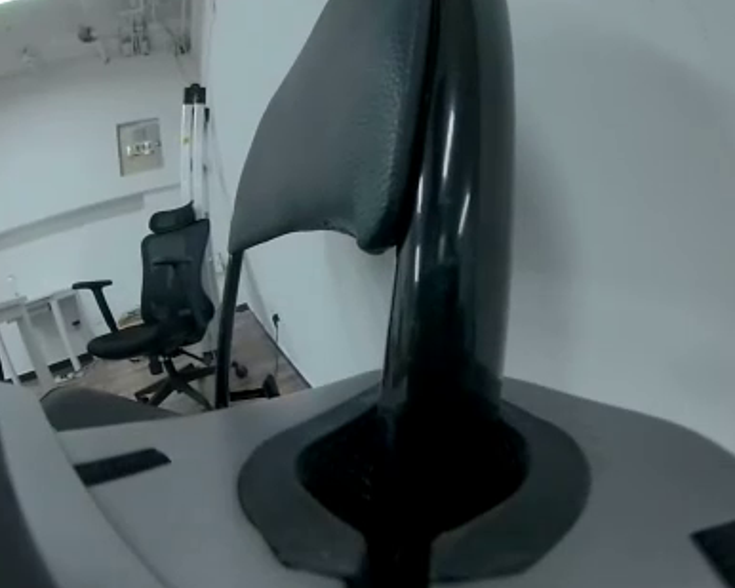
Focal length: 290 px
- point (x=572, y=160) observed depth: 145 millimeters.
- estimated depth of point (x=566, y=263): 186 millimeters.
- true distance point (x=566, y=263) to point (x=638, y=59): 149 millimeters.
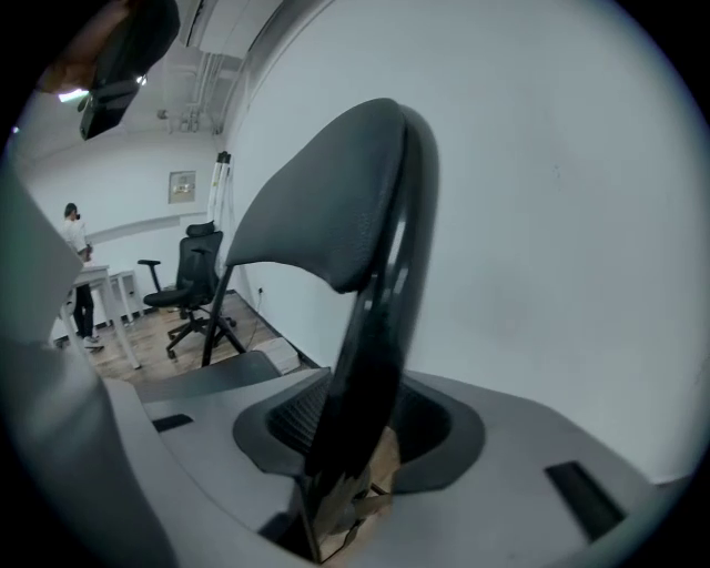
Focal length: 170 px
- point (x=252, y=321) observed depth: 1531 millimeters.
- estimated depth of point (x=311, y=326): 771 millimeters.
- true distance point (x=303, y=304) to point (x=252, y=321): 1153 millimeters.
